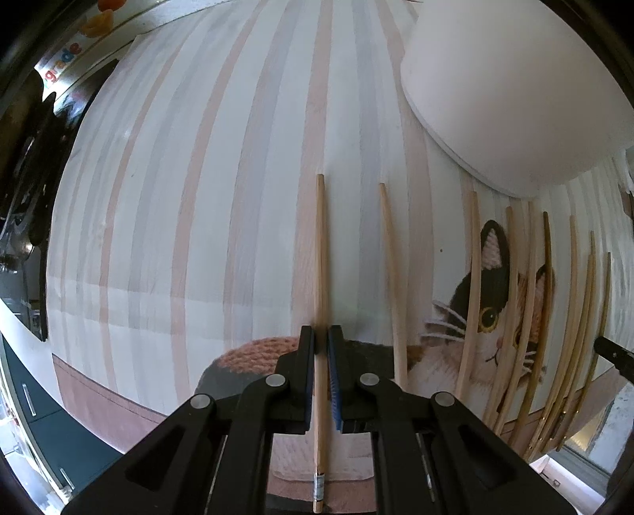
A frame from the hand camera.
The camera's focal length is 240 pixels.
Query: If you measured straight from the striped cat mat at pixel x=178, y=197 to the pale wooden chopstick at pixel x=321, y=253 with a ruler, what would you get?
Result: Looks like 9.8 cm.
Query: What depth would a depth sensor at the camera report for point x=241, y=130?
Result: Looks like 13.2 cm.
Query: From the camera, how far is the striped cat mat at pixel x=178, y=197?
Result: The camera is 13.1 cm from the striped cat mat at pixel x=178, y=197.
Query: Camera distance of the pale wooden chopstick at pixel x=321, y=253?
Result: 12.7 cm.
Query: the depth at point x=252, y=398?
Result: Its depth is about 6.5 cm.
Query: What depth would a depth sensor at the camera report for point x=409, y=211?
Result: I'd say 12.7 cm.
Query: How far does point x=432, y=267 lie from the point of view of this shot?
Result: 12.6 cm, roughly.
